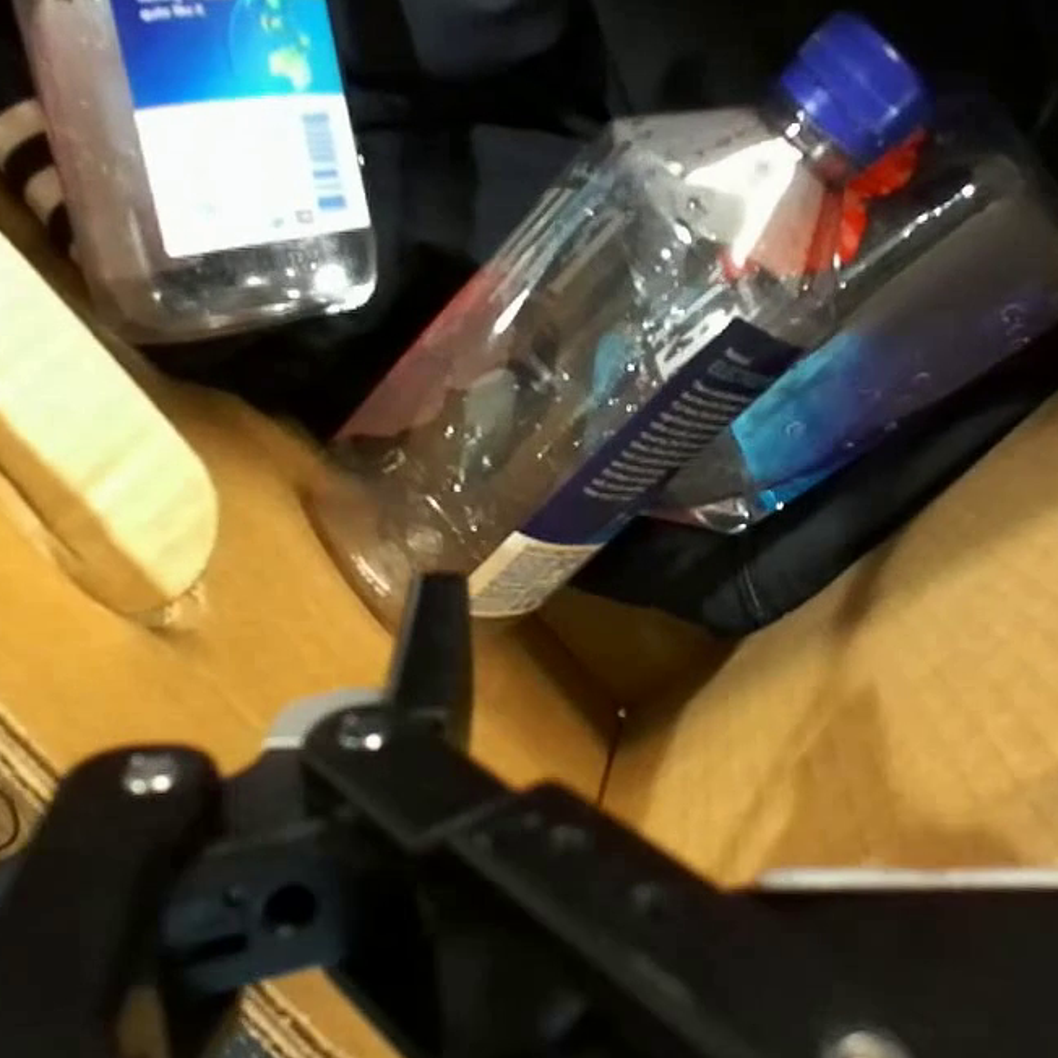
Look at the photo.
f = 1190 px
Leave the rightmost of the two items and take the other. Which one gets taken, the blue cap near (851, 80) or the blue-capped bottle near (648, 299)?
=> the blue-capped bottle
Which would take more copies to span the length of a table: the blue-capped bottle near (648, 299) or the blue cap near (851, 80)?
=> the blue cap
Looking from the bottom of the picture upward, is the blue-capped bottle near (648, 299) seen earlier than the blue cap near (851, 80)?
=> yes
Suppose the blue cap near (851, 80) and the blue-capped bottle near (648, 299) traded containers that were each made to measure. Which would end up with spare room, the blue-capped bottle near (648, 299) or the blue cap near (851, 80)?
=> the blue cap
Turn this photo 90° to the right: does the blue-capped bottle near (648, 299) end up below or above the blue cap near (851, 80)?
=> above
